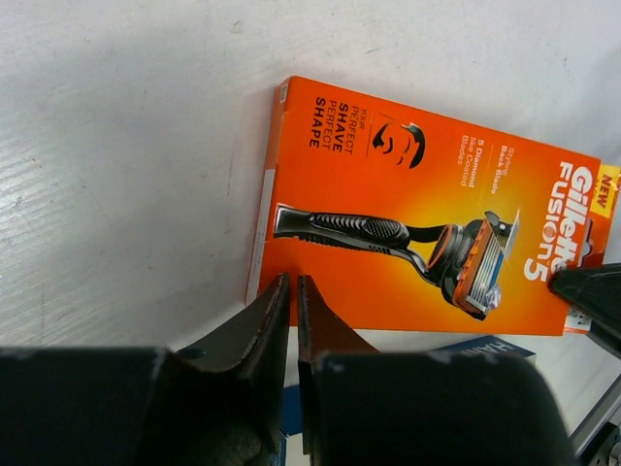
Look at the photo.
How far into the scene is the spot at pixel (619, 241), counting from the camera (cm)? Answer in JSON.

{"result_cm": 36.1}

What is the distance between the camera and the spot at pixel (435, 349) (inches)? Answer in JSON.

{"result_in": 9.7}

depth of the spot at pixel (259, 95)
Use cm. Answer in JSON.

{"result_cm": 16.3}

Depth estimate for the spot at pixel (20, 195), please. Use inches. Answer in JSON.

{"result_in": 5.0}

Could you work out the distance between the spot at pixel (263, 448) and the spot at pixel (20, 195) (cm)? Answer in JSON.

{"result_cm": 11.8}

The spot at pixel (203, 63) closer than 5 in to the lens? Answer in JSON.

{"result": false}

